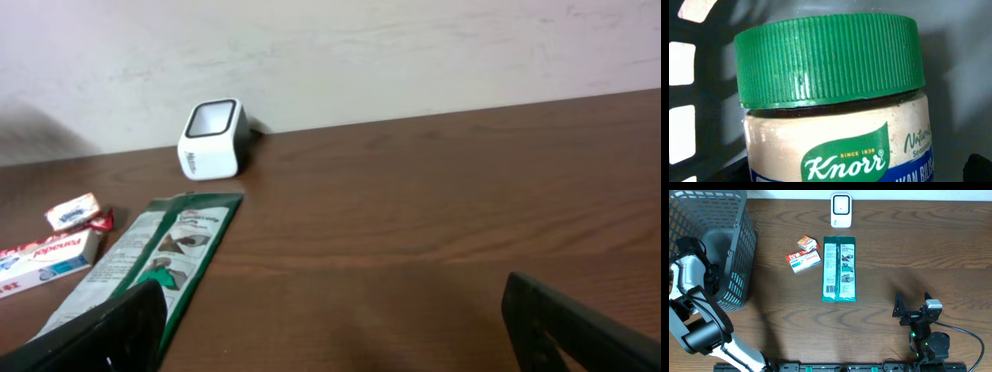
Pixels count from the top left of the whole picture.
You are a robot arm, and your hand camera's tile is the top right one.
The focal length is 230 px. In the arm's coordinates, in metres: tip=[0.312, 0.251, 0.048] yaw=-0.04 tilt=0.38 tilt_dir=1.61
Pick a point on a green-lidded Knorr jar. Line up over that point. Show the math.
Green-lidded Knorr jar: at (839, 143)
Where the gripper would land: (860, 167)
Offset right in the image: about -0.005 m
Offset up in the image: about 0.020 m
Image right, in the arm's axes = (cos(yaw), sin(yaw)) = (cos(-0.04), sin(-0.04)) = (0.999, -0.040)
Image up, in the arm's axes = (-sin(yaw), cos(yaw)) = (0.040, 0.999)
Move = offset right * image right + offset up * image up = -0.005 * (0.999, -0.040) + 0.020 * (0.040, 0.999) = (-0.004, 0.020) m
Goal = tip + move = (0.312, 0.251) + (-0.004, 0.020) = (0.308, 0.271) m
Distance to move = sqrt((-0.004)^2 + 0.020^2) = 0.02040 m
Lined up before the move (within 0.02 m)? 0.02040 >= 0.02, so no
